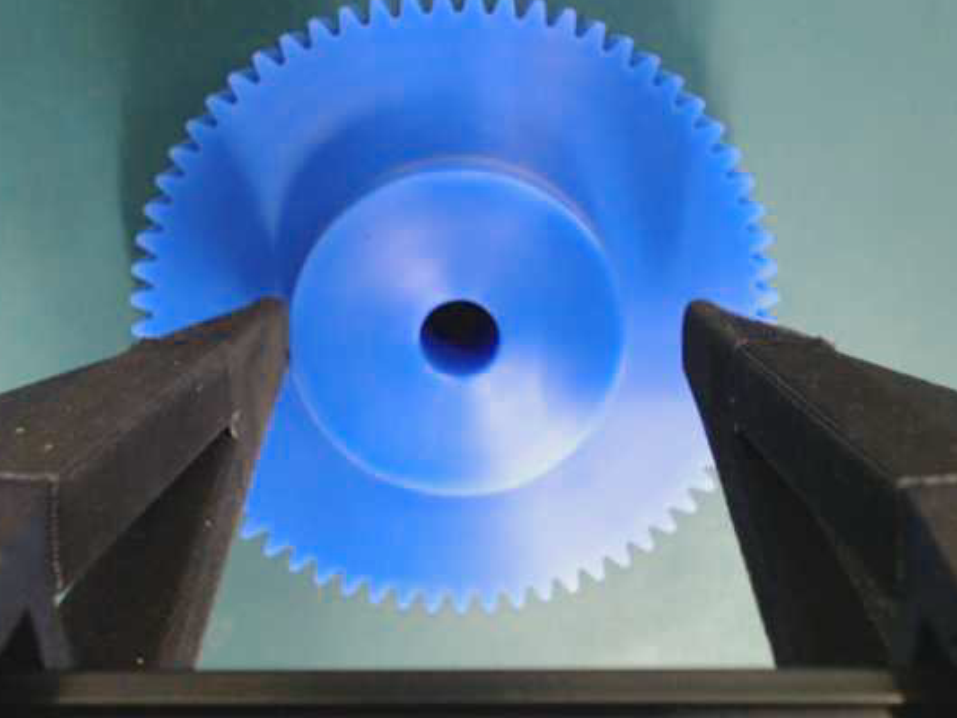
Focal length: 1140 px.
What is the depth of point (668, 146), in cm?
17.7
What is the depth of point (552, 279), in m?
0.173
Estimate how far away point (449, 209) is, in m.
0.170
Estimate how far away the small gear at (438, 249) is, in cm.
18.2
